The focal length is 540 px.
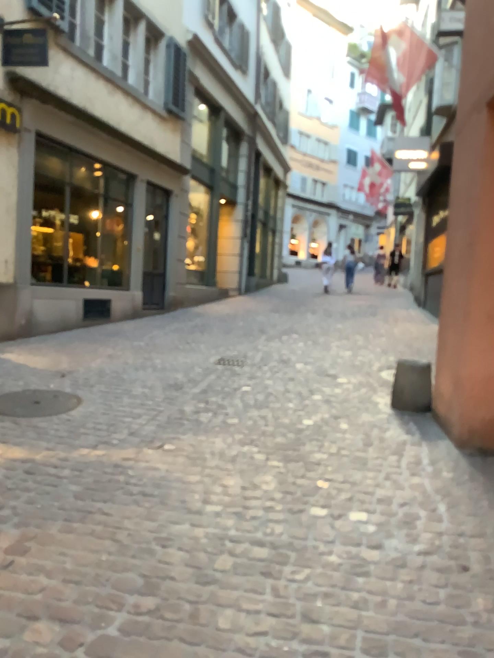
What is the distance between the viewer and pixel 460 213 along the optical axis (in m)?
3.85

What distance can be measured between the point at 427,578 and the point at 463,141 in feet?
9.72

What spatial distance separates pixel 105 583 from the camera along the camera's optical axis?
204 cm

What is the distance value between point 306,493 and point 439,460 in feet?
3.28

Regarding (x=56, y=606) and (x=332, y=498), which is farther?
(x=332, y=498)

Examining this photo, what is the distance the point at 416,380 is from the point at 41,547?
3077 millimetres

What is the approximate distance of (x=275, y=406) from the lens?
4.36m

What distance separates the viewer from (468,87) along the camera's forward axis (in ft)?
12.4

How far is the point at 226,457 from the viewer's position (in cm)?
331

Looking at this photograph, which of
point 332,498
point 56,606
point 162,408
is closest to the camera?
point 56,606

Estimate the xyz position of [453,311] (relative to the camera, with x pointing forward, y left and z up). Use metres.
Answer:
(3.93, -1.51, 0.08)

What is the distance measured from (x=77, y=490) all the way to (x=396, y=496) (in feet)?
5.47

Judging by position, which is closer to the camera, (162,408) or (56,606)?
(56,606)

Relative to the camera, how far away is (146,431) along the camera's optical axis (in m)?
3.74

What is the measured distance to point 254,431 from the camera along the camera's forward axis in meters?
3.77

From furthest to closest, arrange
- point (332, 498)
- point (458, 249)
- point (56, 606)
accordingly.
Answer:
point (458, 249) → point (332, 498) → point (56, 606)

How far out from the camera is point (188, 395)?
15.1 feet

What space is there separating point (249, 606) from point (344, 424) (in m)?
2.14

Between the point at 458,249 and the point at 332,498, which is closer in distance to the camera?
the point at 332,498

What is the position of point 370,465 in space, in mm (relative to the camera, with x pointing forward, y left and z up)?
(3193, -739, -852)

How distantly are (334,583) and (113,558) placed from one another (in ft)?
2.95

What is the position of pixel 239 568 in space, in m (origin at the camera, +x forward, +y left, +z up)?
(2.15, 0.03, -0.99)

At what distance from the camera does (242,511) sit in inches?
103
